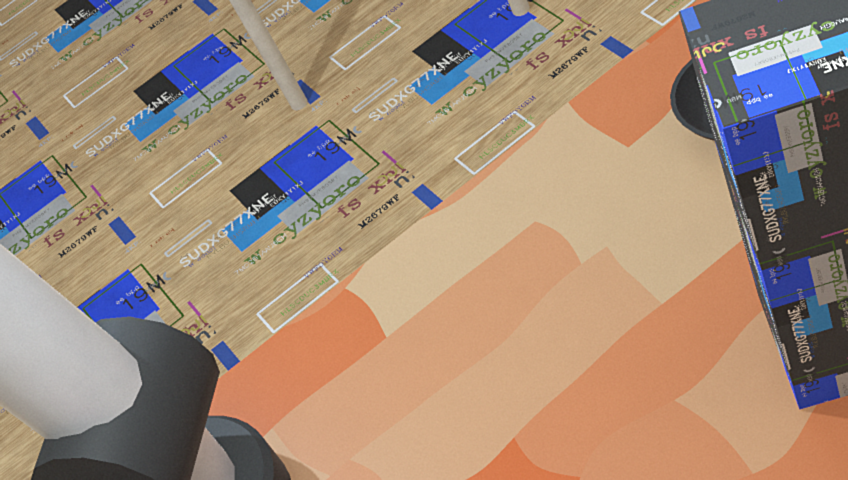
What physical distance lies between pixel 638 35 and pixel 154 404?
5.089 ft

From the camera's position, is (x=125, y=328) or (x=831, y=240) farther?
(x=125, y=328)

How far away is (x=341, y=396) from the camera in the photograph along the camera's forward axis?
0.82m

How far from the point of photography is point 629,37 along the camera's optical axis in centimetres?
213.9

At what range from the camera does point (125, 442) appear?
2.237ft

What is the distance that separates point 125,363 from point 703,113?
377 millimetres

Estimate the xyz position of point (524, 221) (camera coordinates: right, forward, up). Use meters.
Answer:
(0.060, 0.863, 0.011)

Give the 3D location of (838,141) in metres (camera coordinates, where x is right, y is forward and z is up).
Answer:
(0.167, 0.585, 0.040)

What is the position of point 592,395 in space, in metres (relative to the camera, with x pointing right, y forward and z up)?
(0.089, 0.768, -0.082)

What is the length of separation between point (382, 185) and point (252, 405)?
1.29 m

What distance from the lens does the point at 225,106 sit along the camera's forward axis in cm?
235.9

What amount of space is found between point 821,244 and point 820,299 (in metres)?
0.04

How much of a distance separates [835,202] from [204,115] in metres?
1.84

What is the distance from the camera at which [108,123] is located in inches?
95.95

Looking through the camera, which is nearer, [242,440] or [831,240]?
[831,240]

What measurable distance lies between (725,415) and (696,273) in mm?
94

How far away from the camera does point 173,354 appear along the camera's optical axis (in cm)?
71.9

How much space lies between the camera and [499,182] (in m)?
0.89

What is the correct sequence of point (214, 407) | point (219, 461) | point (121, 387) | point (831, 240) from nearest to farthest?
point (831, 240)
point (121, 387)
point (219, 461)
point (214, 407)

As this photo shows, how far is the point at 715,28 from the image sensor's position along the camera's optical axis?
0.61 m

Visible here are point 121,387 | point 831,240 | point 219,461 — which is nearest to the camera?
point 831,240

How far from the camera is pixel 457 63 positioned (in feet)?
7.33
